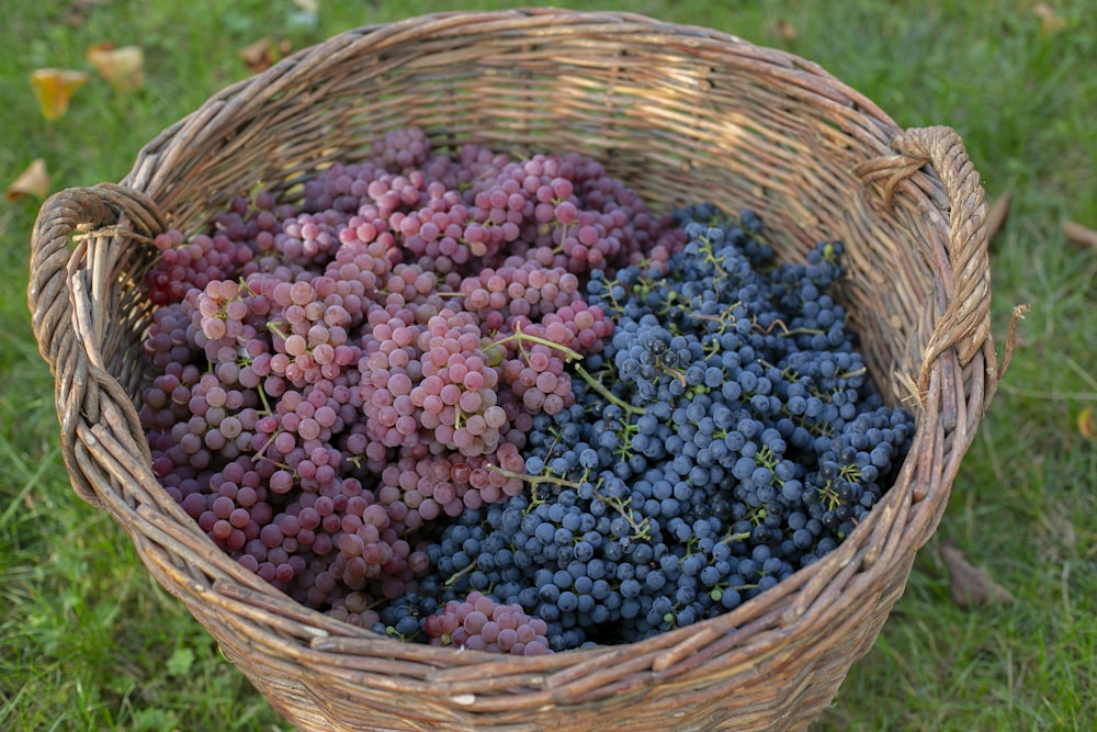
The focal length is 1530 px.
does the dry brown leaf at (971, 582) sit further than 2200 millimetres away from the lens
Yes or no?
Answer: no
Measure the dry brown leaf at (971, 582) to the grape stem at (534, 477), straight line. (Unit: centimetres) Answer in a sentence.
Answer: The distance from the dry brown leaf at (971, 582) to the grape stem at (534, 477) is 37.8 centimetres.
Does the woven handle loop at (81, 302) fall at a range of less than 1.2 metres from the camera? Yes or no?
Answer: yes
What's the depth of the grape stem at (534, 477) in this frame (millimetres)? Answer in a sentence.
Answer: The grape stem at (534, 477) appears at a camera distance of 914 millimetres.
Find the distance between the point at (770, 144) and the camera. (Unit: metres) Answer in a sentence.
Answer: Relative to the camera, the point at (770, 144) sits at a depth of 1.077 metres.
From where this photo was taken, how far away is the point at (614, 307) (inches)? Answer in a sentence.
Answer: The camera sees the point at (614, 307) at a depth of 39.4 inches.
